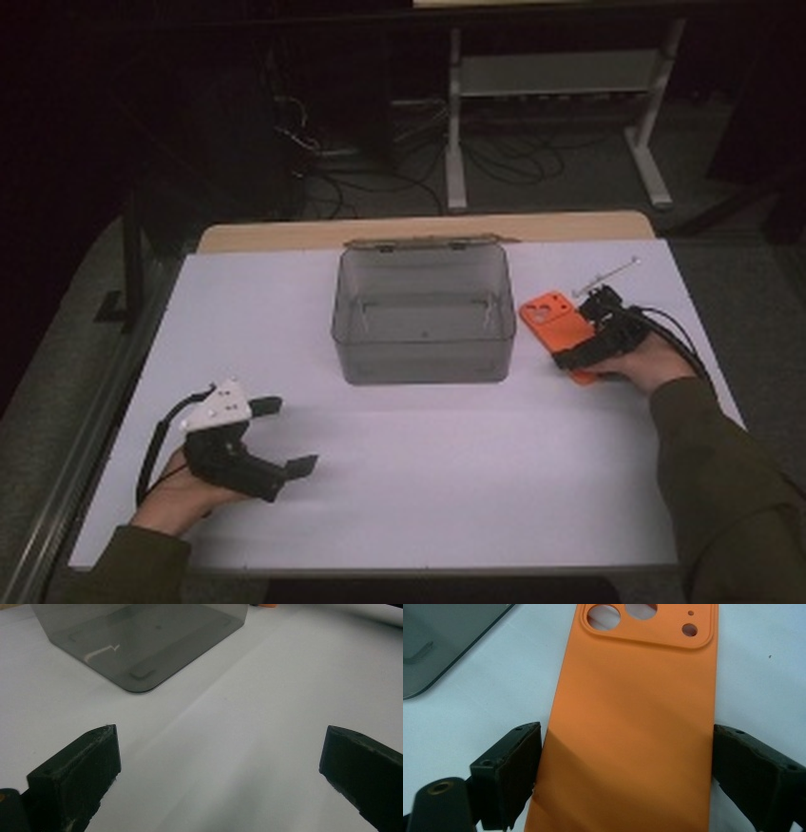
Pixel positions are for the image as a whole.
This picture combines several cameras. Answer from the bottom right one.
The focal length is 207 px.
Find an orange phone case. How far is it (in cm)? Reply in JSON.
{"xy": [631, 722], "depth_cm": 8.3}
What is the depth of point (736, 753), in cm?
7.1
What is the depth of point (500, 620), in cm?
11.8
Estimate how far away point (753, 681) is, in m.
0.11
